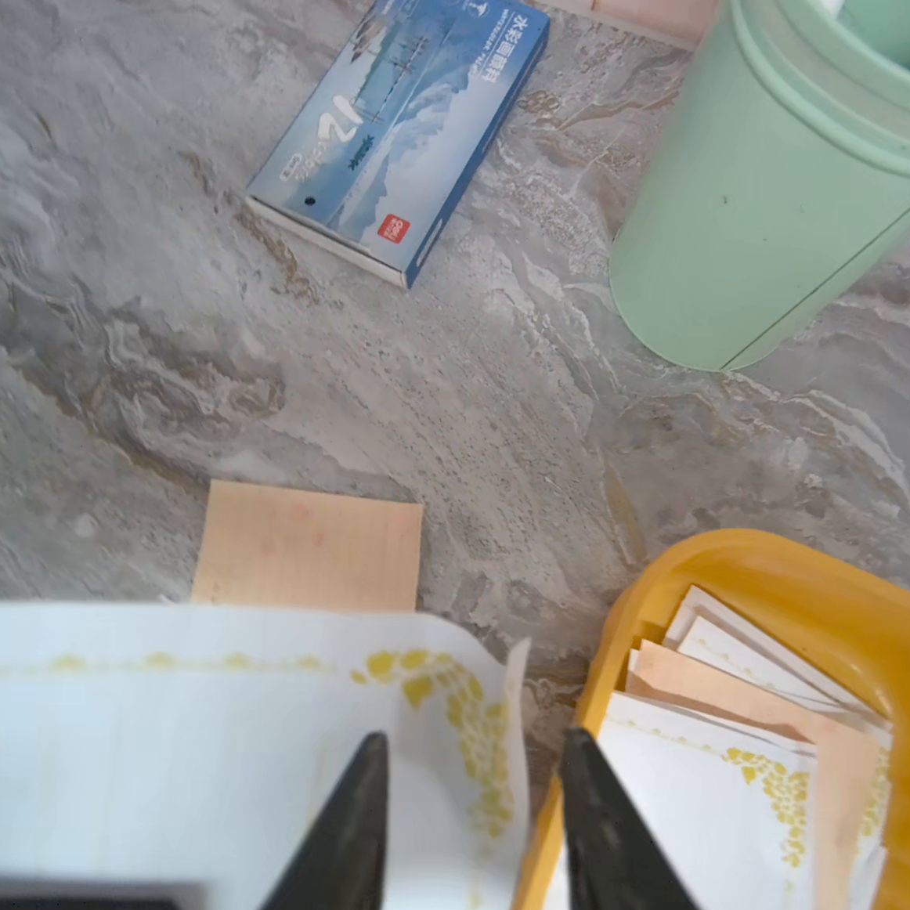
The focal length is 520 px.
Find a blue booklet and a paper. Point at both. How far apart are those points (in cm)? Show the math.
Blue booklet: at (363, 181), depth ≈ 29.1 cm
Paper: at (718, 791), depth ≈ 22.5 cm
Gap across the image ≈ 32.4 cm
Depth gap = 29.1 − 22.5 = 6.6 cm
Distance = √(gap across the image² + depth gap²) = √(32.4² + 6.6²) = 33.1 cm
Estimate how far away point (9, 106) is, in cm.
31.6
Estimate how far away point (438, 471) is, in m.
0.269
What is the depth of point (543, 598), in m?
0.255
